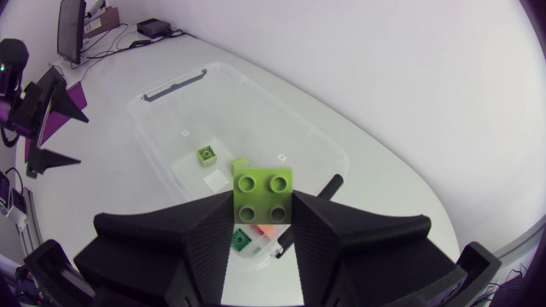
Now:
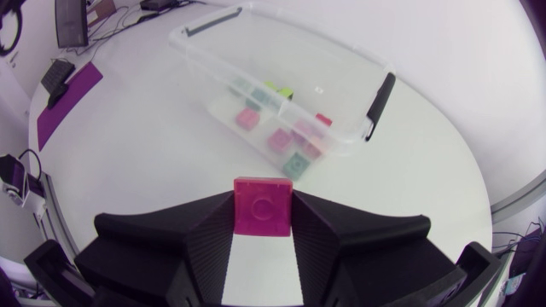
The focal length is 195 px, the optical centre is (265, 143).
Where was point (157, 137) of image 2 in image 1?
[124, 185]
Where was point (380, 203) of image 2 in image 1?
hidden
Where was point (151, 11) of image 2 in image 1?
[145, 36]
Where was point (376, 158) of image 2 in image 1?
hidden
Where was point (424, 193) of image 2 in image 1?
hidden
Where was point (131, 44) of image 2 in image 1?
[119, 73]
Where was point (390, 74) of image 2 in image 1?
[338, 175]
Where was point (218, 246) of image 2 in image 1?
on the gripper
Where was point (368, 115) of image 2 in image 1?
[283, 236]
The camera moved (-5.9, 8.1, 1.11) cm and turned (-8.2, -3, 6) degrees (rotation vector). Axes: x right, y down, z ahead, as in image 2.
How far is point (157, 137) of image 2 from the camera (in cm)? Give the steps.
Same point in image 1: (124, 185)
Lens distortion: too large to triangulate
Depth ≈ 33.6 cm
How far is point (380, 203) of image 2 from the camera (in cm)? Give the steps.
Same point in image 1: hidden, so can't triangulate
Depth ≈ 29.4 cm
